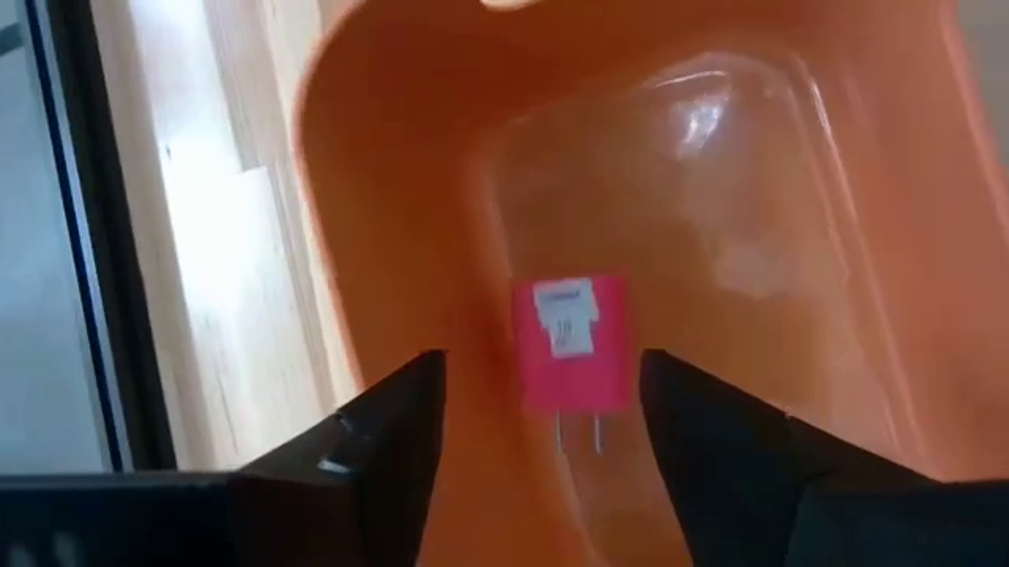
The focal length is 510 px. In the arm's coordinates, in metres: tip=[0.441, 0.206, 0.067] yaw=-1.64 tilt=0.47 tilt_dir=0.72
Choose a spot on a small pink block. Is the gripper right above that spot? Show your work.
Small pink block: pixel (569, 312)
Where the gripper would land: (591, 349)
Offset right in the image: about -0.006 m
Offset up in the image: about 0.011 m
Image right, in the arm's axes = (cos(yaw), sin(yaw)) = (cos(-1.64), sin(-1.64)) = (-0.069, -0.998)
Image up, in the arm's axes = (-sin(yaw), cos(yaw)) = (0.998, -0.069)
Move = offset right * image right + offset up * image up = -0.006 * (-0.069, -0.998) + 0.011 * (0.998, -0.069) = (0.011, 0.005) m
Target = tip + move = (0.441, 0.206) + (0.011, 0.005) = (0.452, 0.211) m
Distance to move = sqrt(0.011^2 + 0.005^2) = 0.012 m
Lined up (within 0.02 m)? 0.012 < 0.02, so yes
